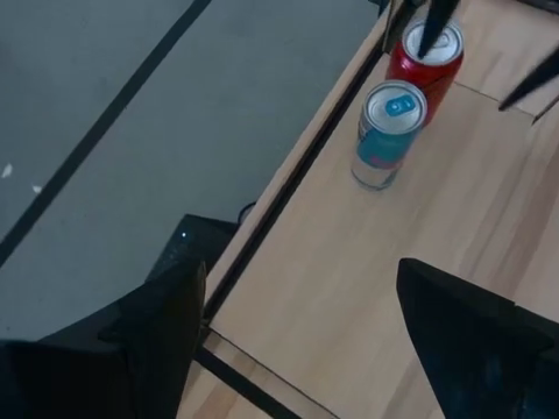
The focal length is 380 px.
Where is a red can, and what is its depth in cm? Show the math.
Pixel: (431, 71)
Edge pixels: (393, 48), (452, 80)
Size in pixels = sqrt((452 - 393)**2 + (80 - 48)**2) = 67 px
Physical size ~ 6.4 cm
Depth = focal length * physical size / size in pixels = 380 * 6.4 / 67 = 36.3 cm
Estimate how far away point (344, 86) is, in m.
0.505
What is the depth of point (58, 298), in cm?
135.6
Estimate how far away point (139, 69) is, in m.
1.621
